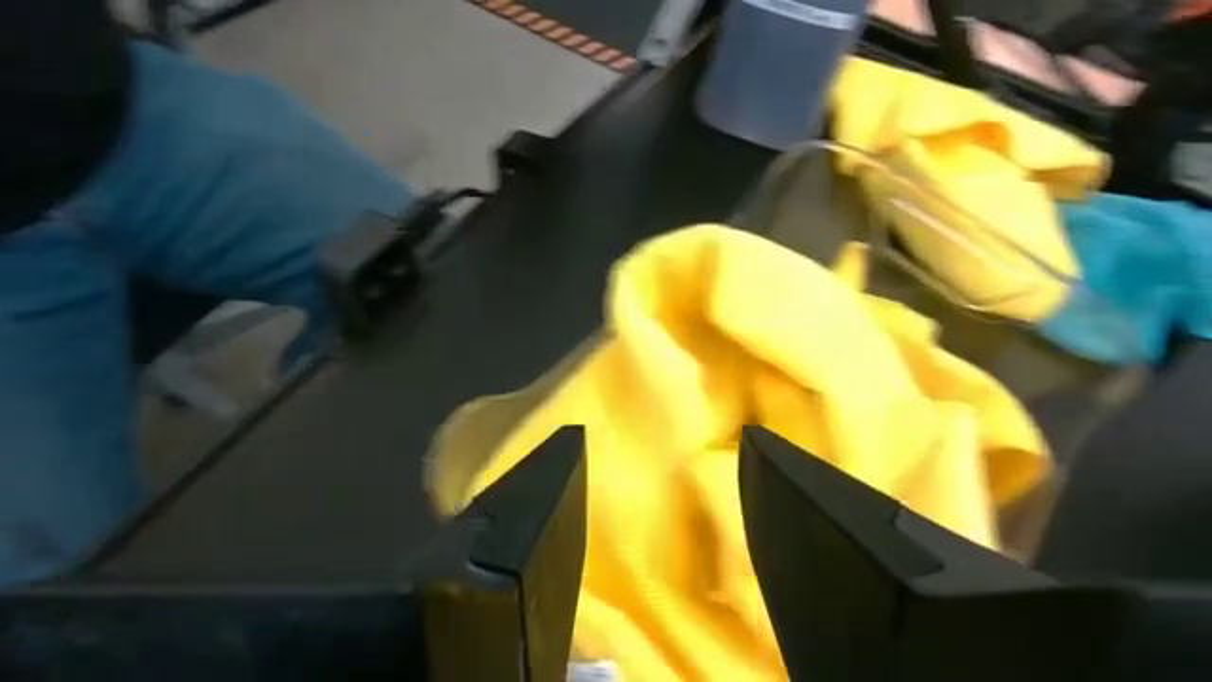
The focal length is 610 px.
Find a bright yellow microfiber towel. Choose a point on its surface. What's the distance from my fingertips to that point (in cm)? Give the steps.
Where the fingertips would meet: pixel (669, 447), depth ≈ 10.9 cm
Bright yellow microfiber towel: pixel (998, 163), depth ≈ 40.3 cm
Forward = object depth − fingertip depth = 40.3 − 10.9 = 29.4 cm
Right of the fingertips ≈ 24.8 cm
Down from the fingertips ≈ -13.8 cm
Total distance = √(forward² + right² + down²) = √(29.4² + 24.8² + (-13.8)²) = 40.9 cm
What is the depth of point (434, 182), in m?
1.41
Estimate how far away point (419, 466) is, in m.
0.29
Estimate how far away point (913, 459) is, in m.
0.19
